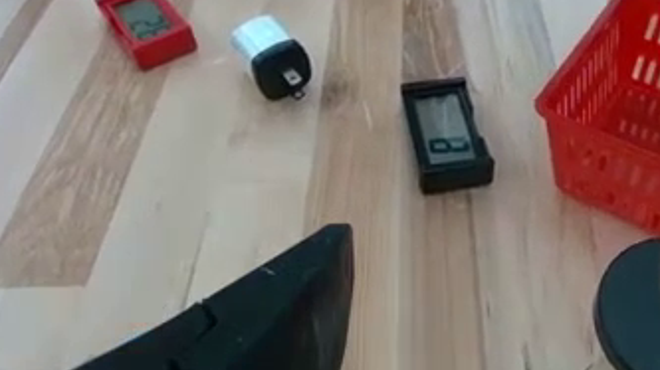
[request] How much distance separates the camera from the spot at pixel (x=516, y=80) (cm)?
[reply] About 35 cm from the camera.
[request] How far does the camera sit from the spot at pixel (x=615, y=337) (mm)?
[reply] 145 mm, roughly.
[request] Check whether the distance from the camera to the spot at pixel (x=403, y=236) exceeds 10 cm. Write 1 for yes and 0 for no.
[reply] 1
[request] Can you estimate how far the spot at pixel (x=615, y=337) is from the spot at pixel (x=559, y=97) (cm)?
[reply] Around 15 cm, point to point.
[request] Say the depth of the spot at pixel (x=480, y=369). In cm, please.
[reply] The camera is 25 cm from the spot at pixel (x=480, y=369).
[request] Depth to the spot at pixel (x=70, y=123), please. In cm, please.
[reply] Approximately 36 cm.
